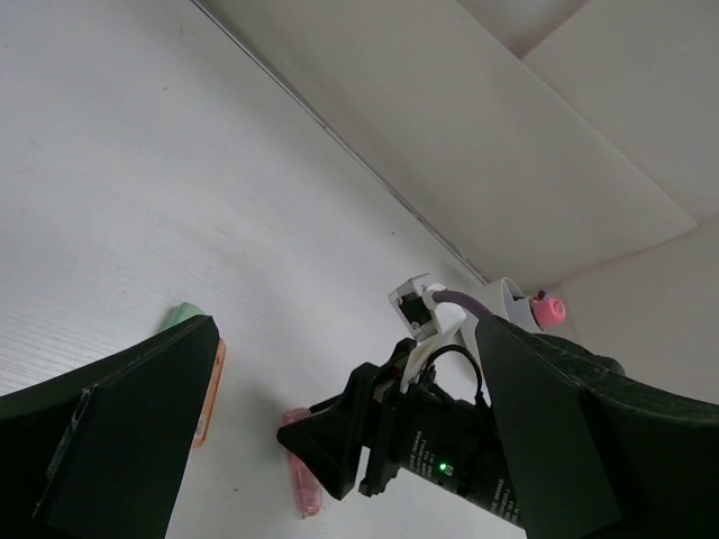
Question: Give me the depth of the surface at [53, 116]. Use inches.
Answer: About 12.0 inches.

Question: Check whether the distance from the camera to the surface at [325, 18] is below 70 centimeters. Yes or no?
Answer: Yes.

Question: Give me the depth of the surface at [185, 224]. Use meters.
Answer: 0.364 meters.

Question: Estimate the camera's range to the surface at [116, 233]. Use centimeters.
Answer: Around 31.2 centimeters.

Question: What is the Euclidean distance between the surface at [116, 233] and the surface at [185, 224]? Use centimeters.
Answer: 6.1 centimeters

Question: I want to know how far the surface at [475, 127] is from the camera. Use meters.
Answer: The camera is 0.663 meters from the surface at [475, 127].

